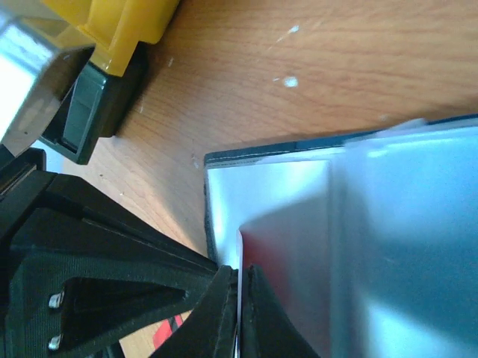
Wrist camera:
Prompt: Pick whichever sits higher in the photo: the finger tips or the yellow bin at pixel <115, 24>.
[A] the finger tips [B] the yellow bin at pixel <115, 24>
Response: [B] the yellow bin at pixel <115, 24>

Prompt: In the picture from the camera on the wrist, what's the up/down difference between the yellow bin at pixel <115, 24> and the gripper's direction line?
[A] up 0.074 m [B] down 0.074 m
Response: [A] up 0.074 m

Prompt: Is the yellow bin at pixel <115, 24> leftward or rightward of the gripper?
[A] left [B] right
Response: [A] left

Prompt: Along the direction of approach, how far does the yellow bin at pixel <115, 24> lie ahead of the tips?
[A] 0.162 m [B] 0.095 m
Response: [B] 0.095 m

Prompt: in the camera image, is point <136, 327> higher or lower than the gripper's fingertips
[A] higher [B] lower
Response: [B] lower

